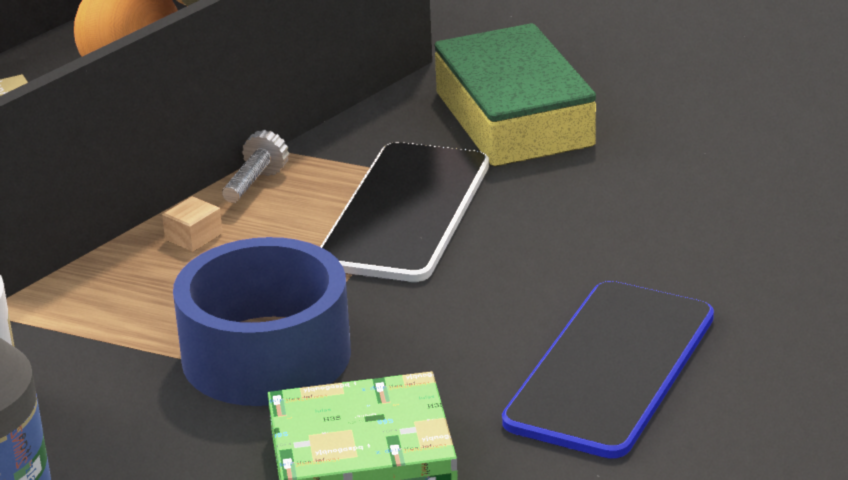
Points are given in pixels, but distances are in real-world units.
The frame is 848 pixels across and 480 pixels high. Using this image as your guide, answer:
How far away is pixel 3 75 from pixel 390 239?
34.4 centimetres

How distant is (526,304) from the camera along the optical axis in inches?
47.24

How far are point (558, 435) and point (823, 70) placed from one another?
45.2cm

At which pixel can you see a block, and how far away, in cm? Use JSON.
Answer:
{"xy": [192, 223], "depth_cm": 125.2}

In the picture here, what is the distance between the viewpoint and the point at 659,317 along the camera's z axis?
1169 millimetres

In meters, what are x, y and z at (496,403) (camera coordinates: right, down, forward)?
(0.039, 0.087, 1.121)

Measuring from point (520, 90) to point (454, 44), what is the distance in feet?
0.261

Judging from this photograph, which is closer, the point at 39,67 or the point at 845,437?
the point at 845,437

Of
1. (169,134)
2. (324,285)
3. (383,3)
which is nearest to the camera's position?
(324,285)

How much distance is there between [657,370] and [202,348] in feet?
0.801

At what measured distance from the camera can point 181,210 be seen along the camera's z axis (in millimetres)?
1264

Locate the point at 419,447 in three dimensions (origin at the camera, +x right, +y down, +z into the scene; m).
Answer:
(-0.002, 0.104, 1.047)

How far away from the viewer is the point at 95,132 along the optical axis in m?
1.236

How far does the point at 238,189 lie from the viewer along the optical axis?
1.287m

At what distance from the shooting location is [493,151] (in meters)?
1.326

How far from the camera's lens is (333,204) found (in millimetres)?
1302

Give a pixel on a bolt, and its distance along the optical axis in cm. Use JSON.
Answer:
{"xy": [259, 161], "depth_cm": 131.4}

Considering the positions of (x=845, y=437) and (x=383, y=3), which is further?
(x=383, y=3)

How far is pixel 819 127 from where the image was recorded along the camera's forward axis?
135.9 cm
